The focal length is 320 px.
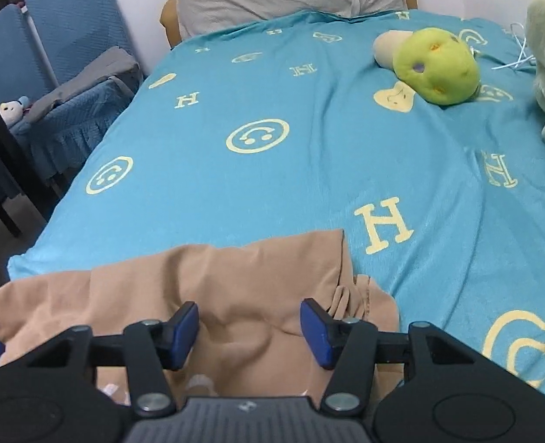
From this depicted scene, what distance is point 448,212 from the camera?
0.220m

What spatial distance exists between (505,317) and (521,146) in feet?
0.783

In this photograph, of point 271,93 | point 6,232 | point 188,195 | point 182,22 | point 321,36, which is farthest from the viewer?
point 6,232

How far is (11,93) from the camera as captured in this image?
0.992 m

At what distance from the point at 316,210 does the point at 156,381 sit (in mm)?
209

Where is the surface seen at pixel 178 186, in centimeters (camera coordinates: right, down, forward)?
(-9.6, -3.7, 32.2)

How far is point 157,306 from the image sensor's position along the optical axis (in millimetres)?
144

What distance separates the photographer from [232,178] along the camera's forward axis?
0.311m

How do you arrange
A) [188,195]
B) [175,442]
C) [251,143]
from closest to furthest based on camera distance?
[175,442], [188,195], [251,143]

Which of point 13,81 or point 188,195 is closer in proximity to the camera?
point 188,195

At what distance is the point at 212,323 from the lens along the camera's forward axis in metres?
0.142

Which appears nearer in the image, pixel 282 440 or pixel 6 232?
pixel 282 440

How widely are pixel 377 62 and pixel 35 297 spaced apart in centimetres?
54.4

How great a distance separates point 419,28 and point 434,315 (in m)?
0.745

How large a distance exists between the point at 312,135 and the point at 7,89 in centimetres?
144.4

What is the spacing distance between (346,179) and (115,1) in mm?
1201

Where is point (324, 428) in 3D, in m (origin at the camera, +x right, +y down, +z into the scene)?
(0.010, 0.037, 0.048)

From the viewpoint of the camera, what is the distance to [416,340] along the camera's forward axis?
0.079 m

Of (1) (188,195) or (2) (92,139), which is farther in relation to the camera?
(2) (92,139)

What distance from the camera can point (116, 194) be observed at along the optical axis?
0.343 metres

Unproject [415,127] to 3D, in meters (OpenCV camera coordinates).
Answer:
(0.158, -0.103, 0.321)

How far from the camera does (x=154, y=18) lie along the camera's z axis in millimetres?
961

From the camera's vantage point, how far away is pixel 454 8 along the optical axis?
0.867 m
